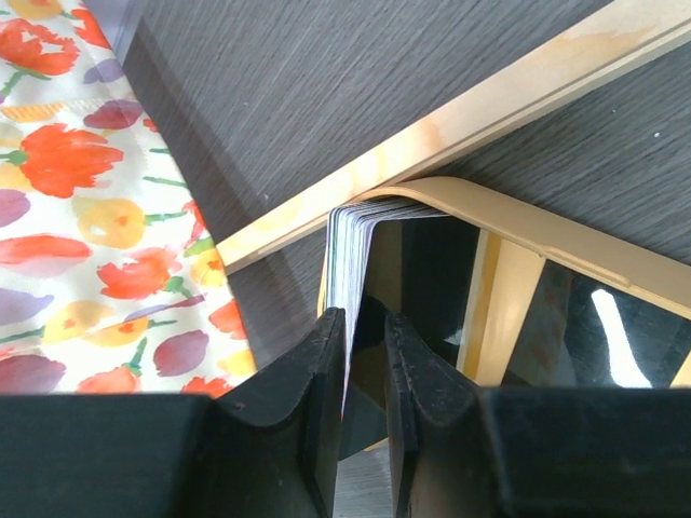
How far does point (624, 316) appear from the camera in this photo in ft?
0.509

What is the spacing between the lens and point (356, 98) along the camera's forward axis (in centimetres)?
21.7

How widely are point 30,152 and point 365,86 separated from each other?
0.554 ft

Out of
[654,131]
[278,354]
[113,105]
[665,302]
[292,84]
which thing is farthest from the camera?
[278,354]

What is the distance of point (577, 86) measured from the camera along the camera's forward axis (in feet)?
0.390

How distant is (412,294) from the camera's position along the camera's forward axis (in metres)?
0.177

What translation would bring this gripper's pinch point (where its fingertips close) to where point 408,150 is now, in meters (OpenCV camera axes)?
(0.016, -0.055, 0.006)

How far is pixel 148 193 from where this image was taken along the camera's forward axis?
0.259 meters

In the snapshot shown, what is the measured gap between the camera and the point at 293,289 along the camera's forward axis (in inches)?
11.51

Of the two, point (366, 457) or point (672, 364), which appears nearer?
point (672, 364)

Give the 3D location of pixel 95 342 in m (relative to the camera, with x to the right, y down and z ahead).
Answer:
(-0.116, 0.039, 0.223)

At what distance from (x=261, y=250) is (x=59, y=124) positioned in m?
0.124

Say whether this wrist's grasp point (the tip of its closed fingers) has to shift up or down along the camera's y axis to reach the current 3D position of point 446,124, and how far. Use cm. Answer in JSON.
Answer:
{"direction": "up", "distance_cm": 6.0}

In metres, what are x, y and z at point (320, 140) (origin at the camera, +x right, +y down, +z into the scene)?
(-0.013, -0.061, 0.240)

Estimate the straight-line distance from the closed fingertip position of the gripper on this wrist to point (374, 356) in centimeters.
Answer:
1.9

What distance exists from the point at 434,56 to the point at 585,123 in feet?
0.215

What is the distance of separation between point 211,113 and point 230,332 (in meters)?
0.141

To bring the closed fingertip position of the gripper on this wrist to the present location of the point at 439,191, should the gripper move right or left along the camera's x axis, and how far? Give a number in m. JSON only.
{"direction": "right", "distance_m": 0.028}

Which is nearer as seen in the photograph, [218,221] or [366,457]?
[366,457]

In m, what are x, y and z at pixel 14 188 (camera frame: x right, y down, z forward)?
(-0.157, -0.034, 0.229)

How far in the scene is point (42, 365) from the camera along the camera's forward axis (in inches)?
8.33

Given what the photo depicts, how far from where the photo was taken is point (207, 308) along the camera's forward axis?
24.8cm

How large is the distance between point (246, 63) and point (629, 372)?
0.239m

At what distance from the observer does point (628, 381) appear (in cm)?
16.0

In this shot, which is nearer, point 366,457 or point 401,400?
point 401,400

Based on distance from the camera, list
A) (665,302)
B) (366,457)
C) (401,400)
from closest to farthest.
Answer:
(401,400) → (665,302) → (366,457)

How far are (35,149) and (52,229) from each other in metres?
0.043
